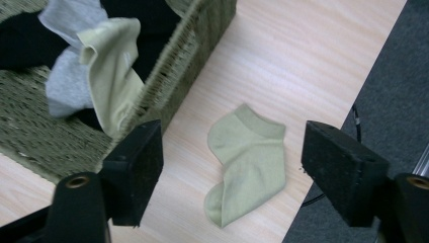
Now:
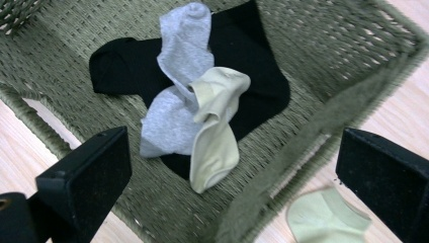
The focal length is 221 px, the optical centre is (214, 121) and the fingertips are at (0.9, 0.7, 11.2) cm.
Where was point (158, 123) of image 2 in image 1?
[59, 80]
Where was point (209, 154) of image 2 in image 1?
[120, 101]
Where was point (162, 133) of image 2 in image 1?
[66, 89]
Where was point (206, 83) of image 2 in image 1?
[91, 29]
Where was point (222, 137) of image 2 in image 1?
[130, 83]
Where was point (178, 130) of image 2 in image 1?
[81, 83]
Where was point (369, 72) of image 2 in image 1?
out of view
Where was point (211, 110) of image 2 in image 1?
[87, 45]
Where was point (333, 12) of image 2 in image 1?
out of view
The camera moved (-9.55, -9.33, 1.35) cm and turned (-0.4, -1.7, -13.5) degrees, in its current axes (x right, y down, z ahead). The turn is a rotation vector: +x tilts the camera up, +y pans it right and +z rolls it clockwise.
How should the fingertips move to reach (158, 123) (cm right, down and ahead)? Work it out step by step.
Same point in image 1: (59, 80)
Lens distortion: small
With the camera's turn undone = (59, 80) rotated by (0.4, 1.7, 13.5) degrees = (82, 46)
Shift in y = 46 - 123 = -77 px
Pixels from centre = 46 - 121 = -75 px
Depth = (focal length · move down - pixels from centre · move ahead) / shift = (221 · (-9.33) - (-75) · 1.35) / (-77) = (-2061.93 - (-101.25)) / (-77) = -1960.68 / (-77) = 25.5 cm
Right of the camera = (x - centre x) · depth / focal length = (158 - 214) · 25.5 / 221 = -6.5 cm
Down from the camera = (y - centre y) · depth / focal length = (123 - 121) · 25.5 / 221 = 0.2 cm
Offset = (right, down, depth) - fingertips = (-6.5, 0.2, 25.5) - (0.9, 0.7, 11.2) = (-7.4, -0.5, 14.3) cm
Between the fingers? no
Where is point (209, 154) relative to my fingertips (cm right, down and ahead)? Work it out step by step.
Same point in image 1: (120, 101)
Lens distortion: small
With the camera's turn undone = (120, 101) rotated by (0.4, 1.7, 13.5) degrees = (135, 79)
Shift in y = 79 - 154 = -75 px
Pixels from centre = 79 - 121 = -42 px
Depth = (focal length · move down - pixels from centre · move ahead) / shift = (221 · (-9.33) - (-42) · 1.35) / (-75) = (-2061.93 - (-56.7)) / (-75) = -2005.23 / (-75) = 26.7 cm
Right of the camera = (x - centre x) · depth / focal length = (209 - 214) · 26.7 / 221 = -0.6 cm
Down from the camera = (y - centre y) · depth / focal length = (154 - 121) · 26.7 / 221 = 4.0 cm
Offset = (right, down, depth) - fingertips = (-0.6, 4.0, 26.7) - (0.9, 0.7, 11.2) = (-1.5, 3.3, 15.5) cm
Between the fingers? no
